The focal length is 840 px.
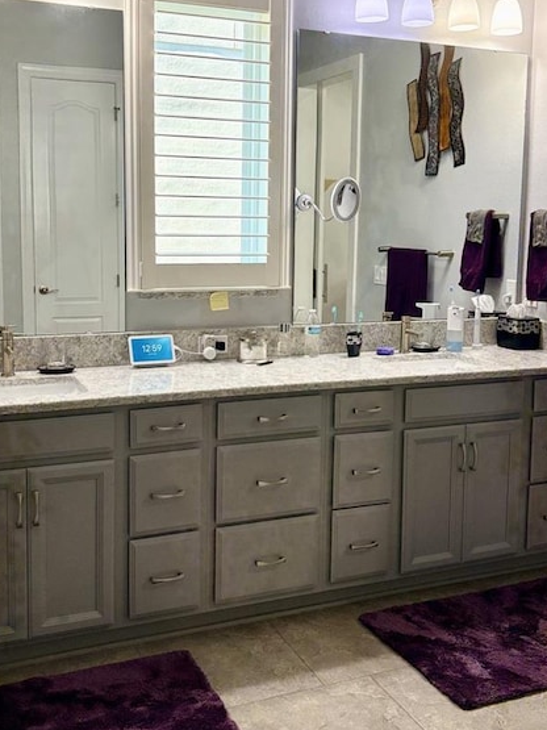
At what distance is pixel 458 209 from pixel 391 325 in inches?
23.5

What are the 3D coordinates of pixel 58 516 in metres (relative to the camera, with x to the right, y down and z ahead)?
(-0.66, 0.46, 2.61)

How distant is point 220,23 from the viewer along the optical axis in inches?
119

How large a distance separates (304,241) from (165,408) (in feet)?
3.20

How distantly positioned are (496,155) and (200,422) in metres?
1.86

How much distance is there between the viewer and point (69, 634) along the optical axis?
2704 mm

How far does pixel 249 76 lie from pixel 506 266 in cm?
143

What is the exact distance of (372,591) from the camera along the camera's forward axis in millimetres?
3205

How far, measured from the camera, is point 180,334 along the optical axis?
314 cm

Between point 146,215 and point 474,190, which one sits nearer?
point 146,215

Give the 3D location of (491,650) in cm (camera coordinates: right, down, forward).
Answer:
(72, 93, 285)

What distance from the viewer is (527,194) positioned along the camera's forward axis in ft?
12.2

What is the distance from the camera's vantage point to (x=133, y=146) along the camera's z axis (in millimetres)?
2944

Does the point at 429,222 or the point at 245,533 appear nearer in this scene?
the point at 245,533

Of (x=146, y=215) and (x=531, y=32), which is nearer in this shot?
(x=146, y=215)

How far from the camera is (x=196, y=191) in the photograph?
3.09 meters

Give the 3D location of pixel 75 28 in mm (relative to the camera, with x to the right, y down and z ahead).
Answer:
(-683, -1161, 2815)

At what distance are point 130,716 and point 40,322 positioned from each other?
1.30m

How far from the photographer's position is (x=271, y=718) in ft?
8.10

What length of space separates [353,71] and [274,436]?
4.90 feet

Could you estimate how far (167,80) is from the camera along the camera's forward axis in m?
2.97
